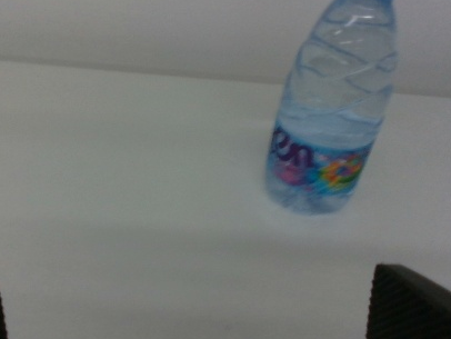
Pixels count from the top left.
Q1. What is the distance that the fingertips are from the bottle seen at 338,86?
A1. 22.0 cm

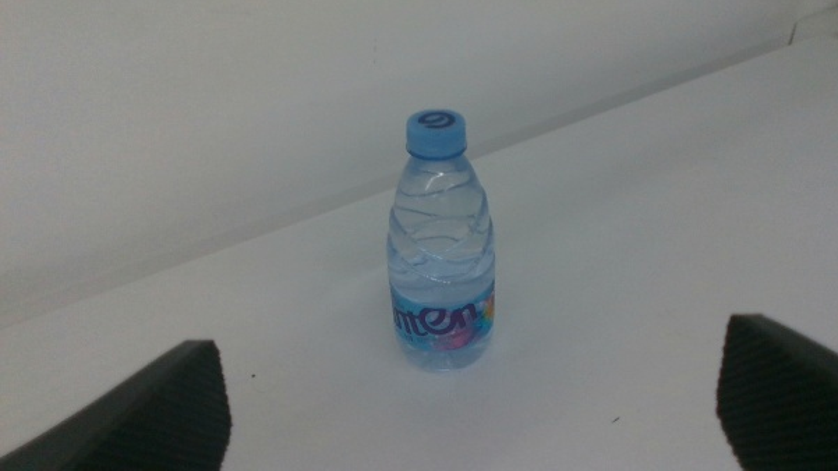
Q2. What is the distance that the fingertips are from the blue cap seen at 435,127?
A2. 21.9 cm

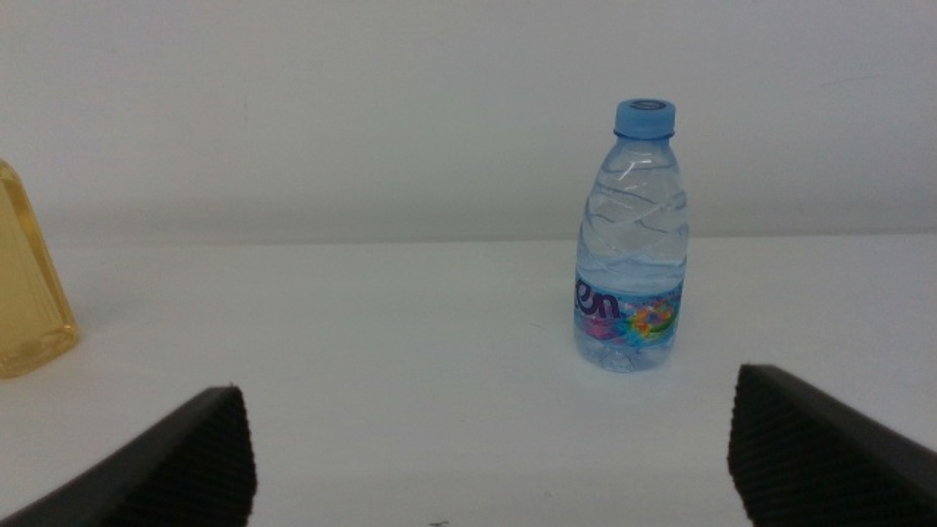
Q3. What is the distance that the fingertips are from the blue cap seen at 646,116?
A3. 27.8 cm

